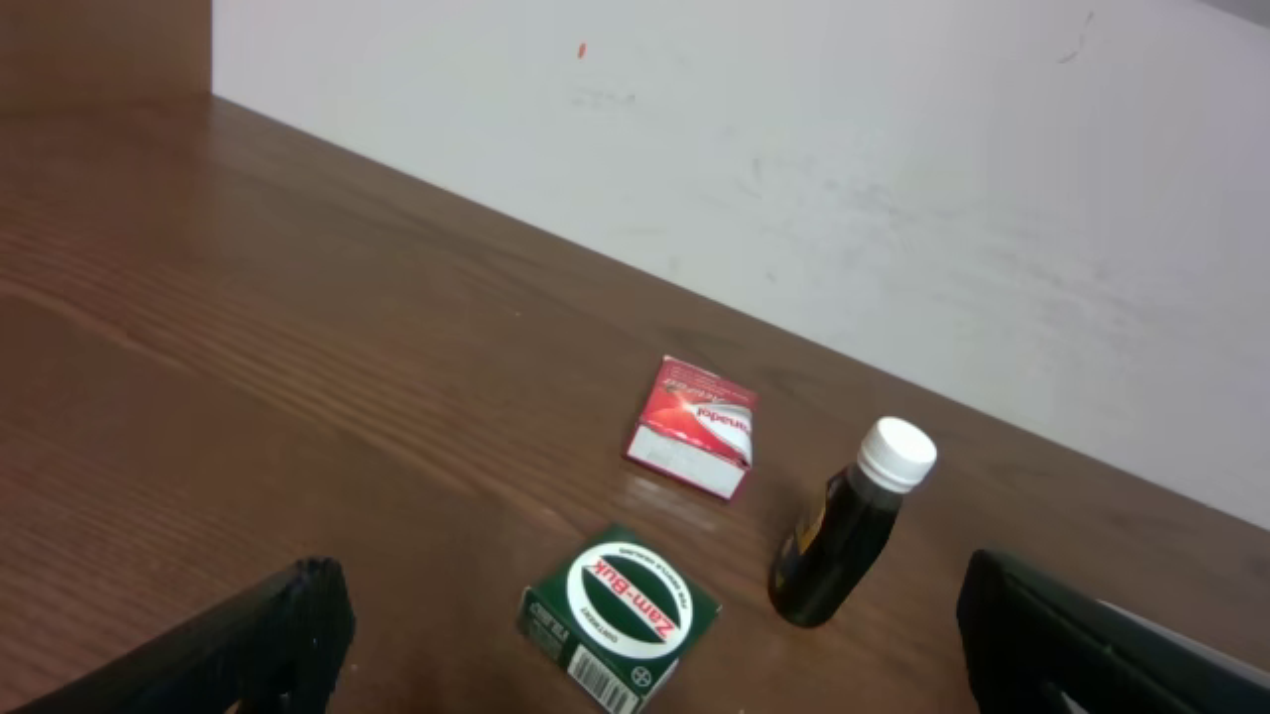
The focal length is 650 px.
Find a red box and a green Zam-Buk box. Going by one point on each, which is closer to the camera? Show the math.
Red box: at (689, 439), depth ≈ 36.6 cm
Green Zam-Buk box: at (616, 615), depth ≈ 25.7 cm
Compare the depths: 25.7 < 36.6
Answer: green Zam-Buk box
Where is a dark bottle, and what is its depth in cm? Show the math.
Pixel: (830, 548)
Opposite edges: (822, 502), (883, 547)
Apparent size = √((883 − 822)² + (547 − 502)²) = 76 px
Actual size ≈ 3.3 cm
Distance from the camera = focal length × actual size ÷ apparent size = 650 × 3.3 ÷ 76 = 28.2 cm
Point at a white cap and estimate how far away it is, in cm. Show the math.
Pixel: (897, 449)
Opposite edges: (865, 437), (925, 473)
Apparent size = √((925 − 865)² + (473 − 437)²) = 70 px
Actual size ≈ 2.8 cm
Distance from the camera = focal length × actual size ÷ apparent size = 650 × 2.8 ÷ 70 = 26.0 cm
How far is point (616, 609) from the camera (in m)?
0.259
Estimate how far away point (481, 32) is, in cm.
54.2
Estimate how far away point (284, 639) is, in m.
0.079
